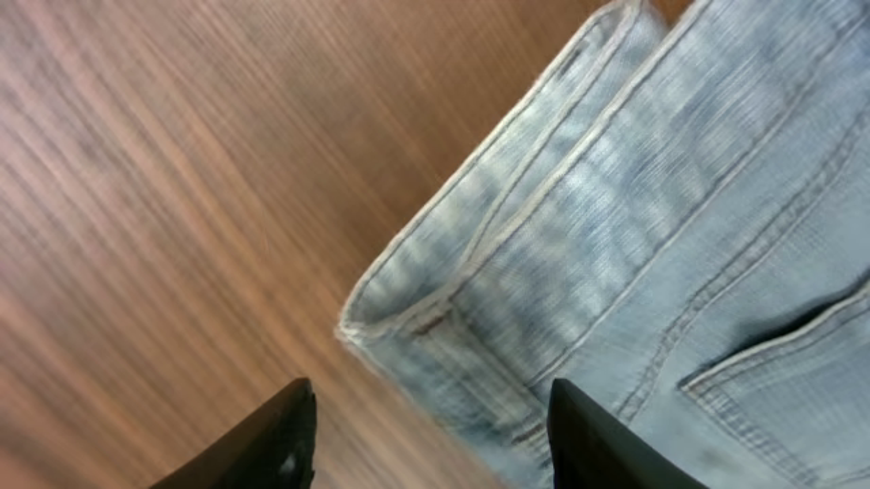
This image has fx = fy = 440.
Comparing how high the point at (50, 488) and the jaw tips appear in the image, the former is lower.
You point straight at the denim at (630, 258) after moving 2.6 in to the right and 0.1 in up.
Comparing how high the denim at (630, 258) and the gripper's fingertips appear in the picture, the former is higher.
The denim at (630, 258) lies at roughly 5.9 in from the camera.
